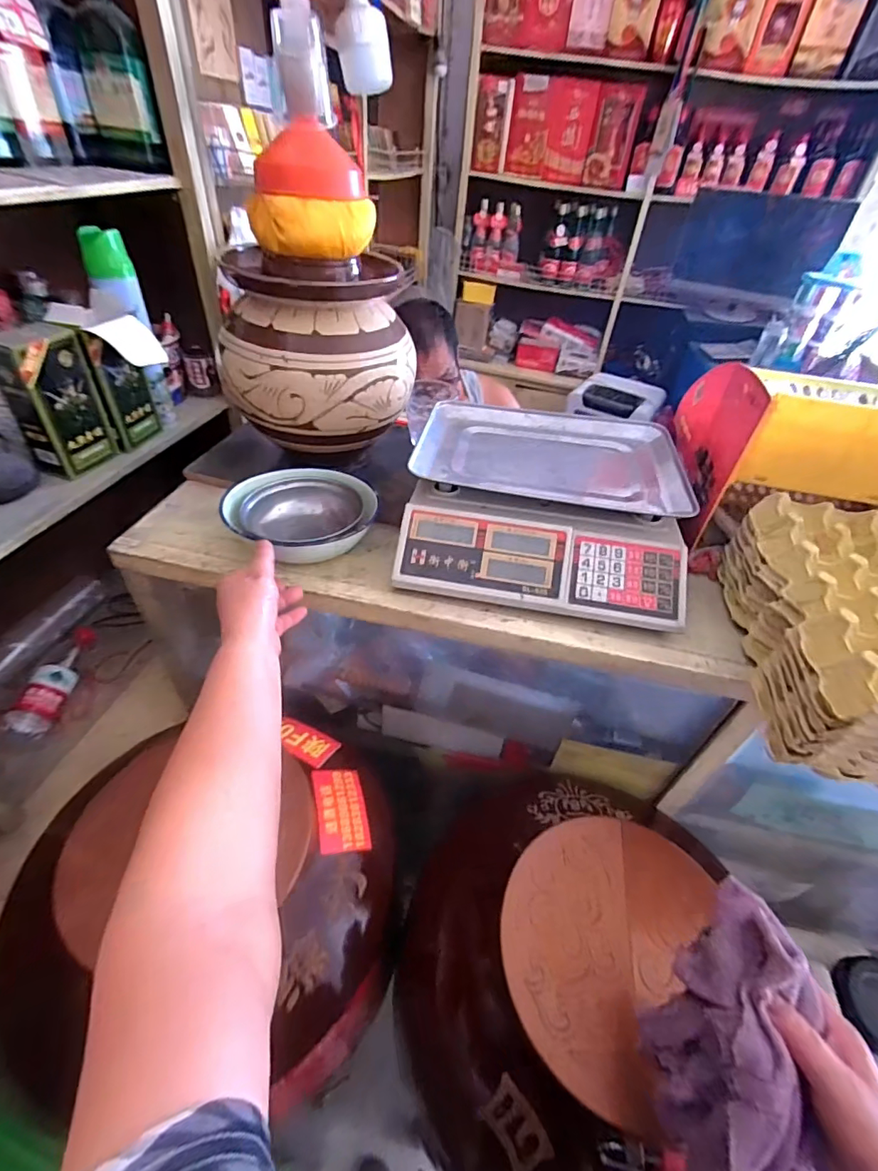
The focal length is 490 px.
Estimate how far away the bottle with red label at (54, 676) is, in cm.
84.0
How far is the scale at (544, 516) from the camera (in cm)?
63.4
